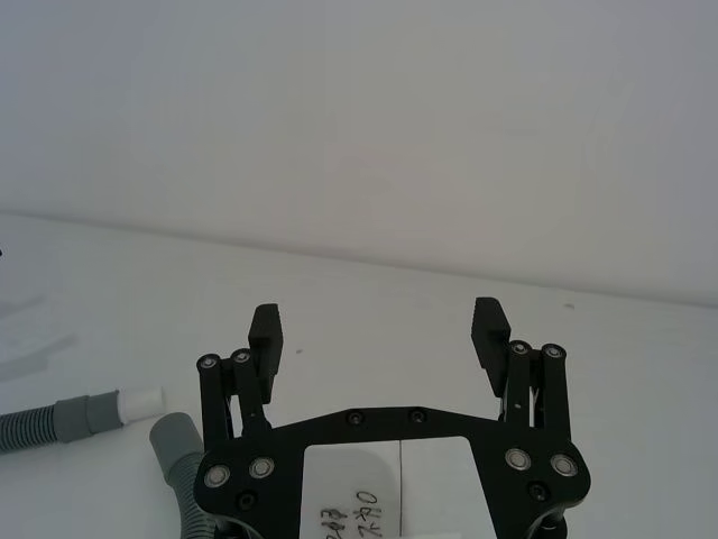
Tell me how far into the scene pixel 387,85 sits, measured from the camera.
A) 66.2 cm B) 108.6 cm C) 40.4 cm

C)

Range to pixel 214,107?
A) 22.1 cm B) 45.6 cm

B)

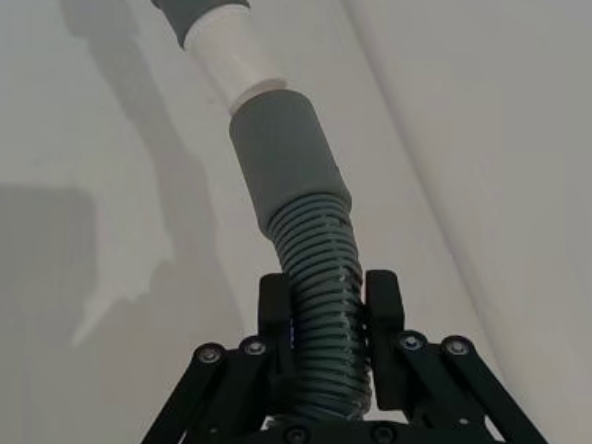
Tell me how far into the scene pixel 142,262 sits, measured from the camera.
A) 47.4 cm B) 26.4 cm

B)

Range to pixel 311,16?
A) 9.5 cm B) 43.2 cm C) 20.2 cm D) 4.4 cm

B)

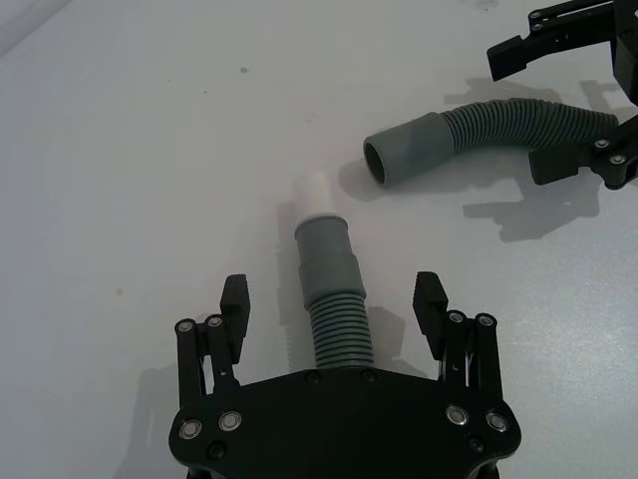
Tell me how far into the scene pixel 507,217 sits, measured from the camera.
A) 10.1 cm B) 5.2 cm C) 19.4 cm

C)

Range to pixel 352,53?
A) 24.5 cm B) 38.5 cm

A)

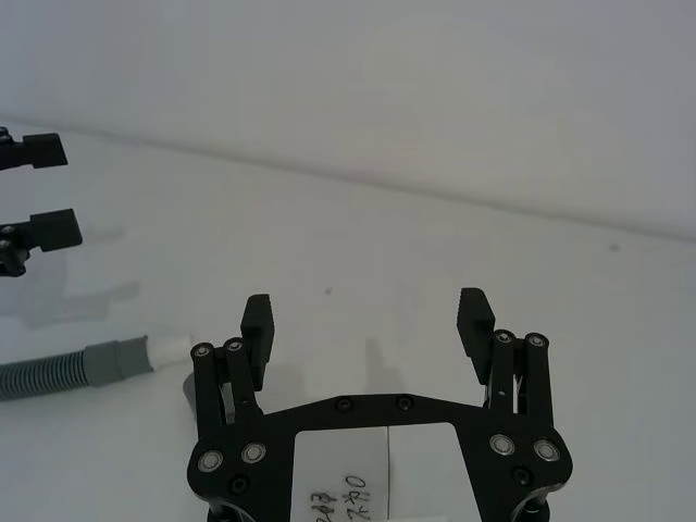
Tell me how far into the scene pixel 525,86 sits, measured from the camera.
A) 37.5 cm B) 59.9 cm C) 95.5 cm D) 152.4 cm

A)

Range to pixel 166,42?
A) 84.5 cm B) 10.7 cm C) 21.2 cm D) 42.4 cm

D)

